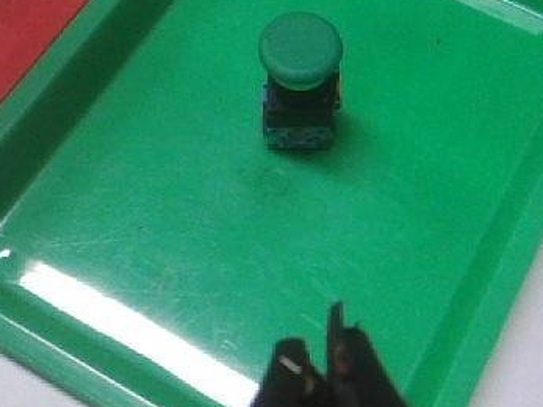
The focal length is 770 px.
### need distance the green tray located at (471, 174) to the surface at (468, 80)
approx. 5.7 cm

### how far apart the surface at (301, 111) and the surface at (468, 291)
approx. 11.5 cm

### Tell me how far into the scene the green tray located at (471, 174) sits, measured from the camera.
approx. 39.4 cm

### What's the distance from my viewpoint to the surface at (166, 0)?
approx. 43.6 cm

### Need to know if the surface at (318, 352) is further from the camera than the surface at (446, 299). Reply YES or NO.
NO

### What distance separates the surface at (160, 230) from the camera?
approx. 38.0 cm

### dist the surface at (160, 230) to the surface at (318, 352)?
approx. 28.2 cm

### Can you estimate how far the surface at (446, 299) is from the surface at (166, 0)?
approx. 22.6 cm

